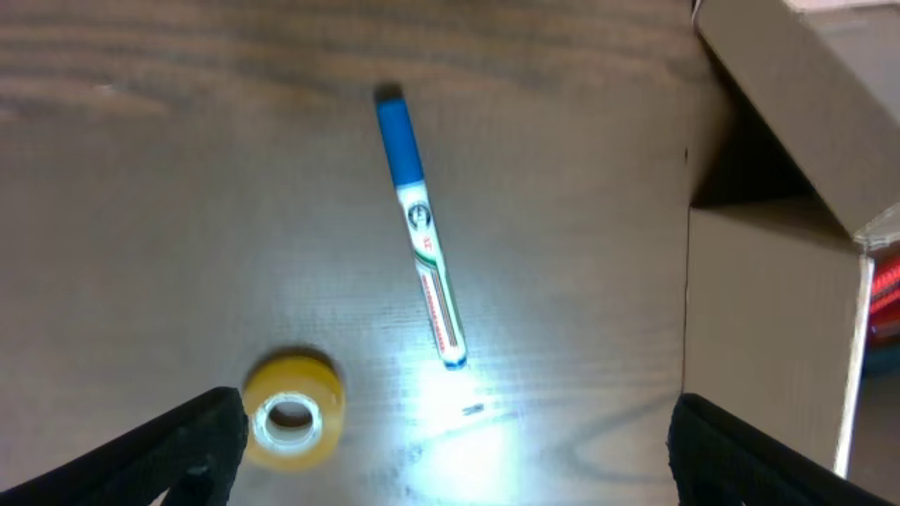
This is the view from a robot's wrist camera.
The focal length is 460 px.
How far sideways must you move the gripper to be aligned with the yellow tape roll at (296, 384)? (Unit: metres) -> Close to 0.079 m left.
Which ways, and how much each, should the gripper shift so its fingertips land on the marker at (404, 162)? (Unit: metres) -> Should be 0.022 m left, 0.017 m up and 0.139 m forward.
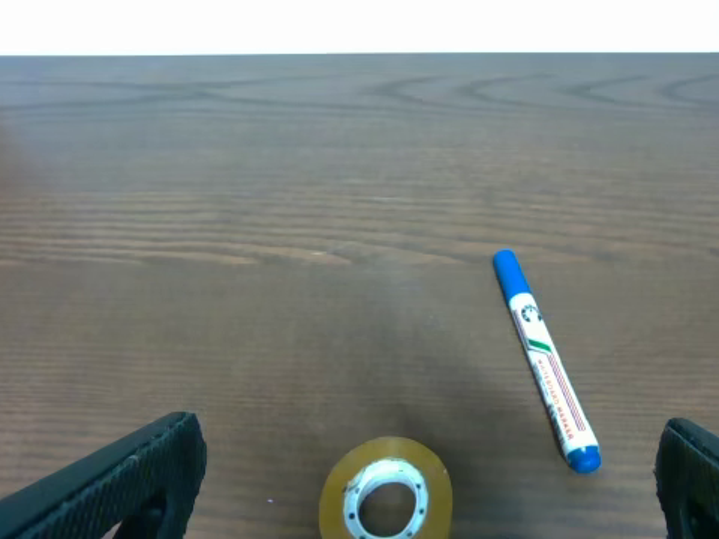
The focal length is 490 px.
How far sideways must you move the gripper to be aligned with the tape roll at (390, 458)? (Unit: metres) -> Close to 0.015 m left.
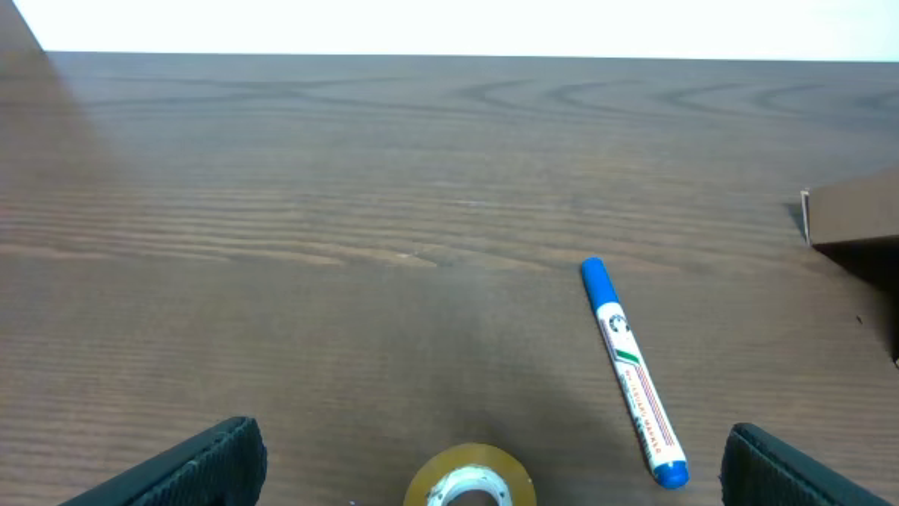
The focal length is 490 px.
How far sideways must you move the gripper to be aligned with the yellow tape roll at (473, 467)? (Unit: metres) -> Close to 0.006 m left.
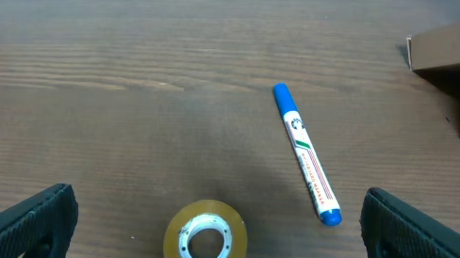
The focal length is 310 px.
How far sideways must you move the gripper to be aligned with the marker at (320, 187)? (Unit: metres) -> Close to 0.079 m right.
